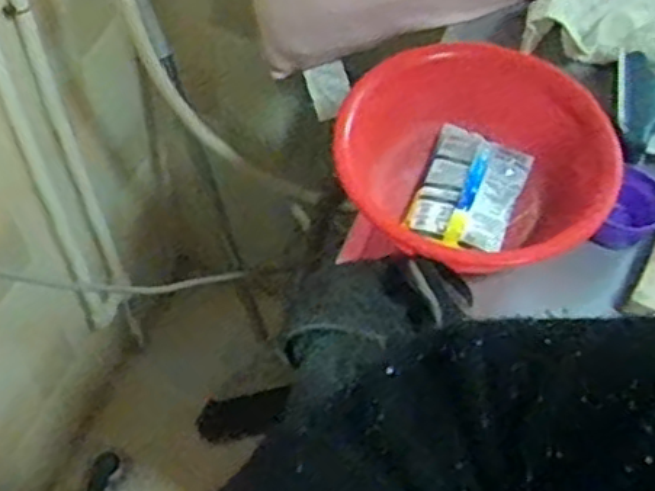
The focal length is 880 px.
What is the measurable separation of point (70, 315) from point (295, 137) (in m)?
0.51

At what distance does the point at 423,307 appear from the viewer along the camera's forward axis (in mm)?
743

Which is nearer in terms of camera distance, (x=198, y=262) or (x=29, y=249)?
(x=29, y=249)

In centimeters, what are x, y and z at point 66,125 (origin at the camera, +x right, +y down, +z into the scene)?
(-37.4, -17.1, 125.4)

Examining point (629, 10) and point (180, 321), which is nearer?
point (629, 10)

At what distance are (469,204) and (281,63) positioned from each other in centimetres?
38.1

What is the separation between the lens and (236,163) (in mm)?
1190

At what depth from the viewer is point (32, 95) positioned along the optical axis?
1139 millimetres

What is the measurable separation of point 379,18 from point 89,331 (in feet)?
2.68

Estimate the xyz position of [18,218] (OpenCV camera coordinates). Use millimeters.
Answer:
(-436, -38, 1235)

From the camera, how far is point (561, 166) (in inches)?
33.14

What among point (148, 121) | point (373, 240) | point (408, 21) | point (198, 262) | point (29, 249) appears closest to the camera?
point (373, 240)

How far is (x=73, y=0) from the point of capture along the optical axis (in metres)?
1.14

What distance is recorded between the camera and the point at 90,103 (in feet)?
4.38

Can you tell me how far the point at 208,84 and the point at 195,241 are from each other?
0.40 m

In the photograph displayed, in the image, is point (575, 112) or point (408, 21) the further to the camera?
point (408, 21)

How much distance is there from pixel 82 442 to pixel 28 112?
0.74 m

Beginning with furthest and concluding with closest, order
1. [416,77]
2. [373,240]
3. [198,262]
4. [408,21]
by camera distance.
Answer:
[198,262] → [408,21] → [416,77] → [373,240]

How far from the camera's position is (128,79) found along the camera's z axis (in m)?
1.39

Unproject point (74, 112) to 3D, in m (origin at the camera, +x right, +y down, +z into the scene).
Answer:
(-0.370, -0.194, 1.285)

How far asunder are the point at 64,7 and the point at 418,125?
0.53 m

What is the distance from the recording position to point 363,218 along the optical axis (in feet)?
2.48

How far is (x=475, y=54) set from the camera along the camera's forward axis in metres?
0.87
